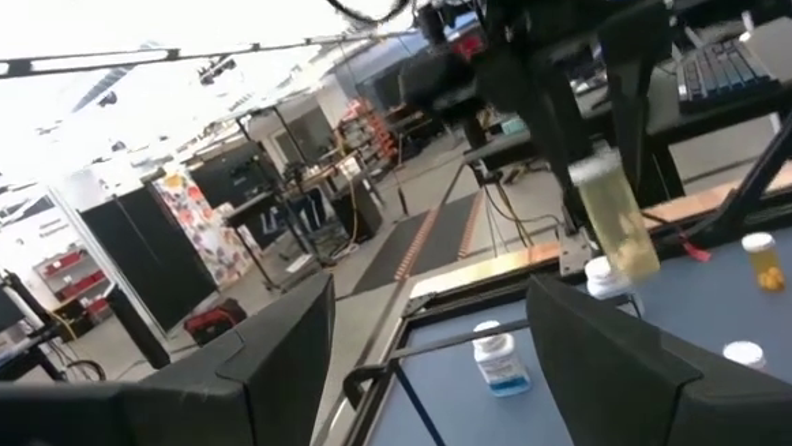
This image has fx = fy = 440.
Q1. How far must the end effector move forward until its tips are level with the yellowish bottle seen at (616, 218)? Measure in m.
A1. 0.110 metres.

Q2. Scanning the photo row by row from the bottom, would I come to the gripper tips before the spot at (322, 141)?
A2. Yes.

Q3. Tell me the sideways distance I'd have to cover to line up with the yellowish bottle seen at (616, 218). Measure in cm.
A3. From here, 10.1 centimetres to the right.

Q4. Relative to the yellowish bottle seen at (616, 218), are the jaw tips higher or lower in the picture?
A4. In the picture, the jaw tips appear lower than the yellowish bottle seen at (616, 218).

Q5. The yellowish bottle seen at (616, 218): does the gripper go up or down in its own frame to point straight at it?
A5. You'd move down.

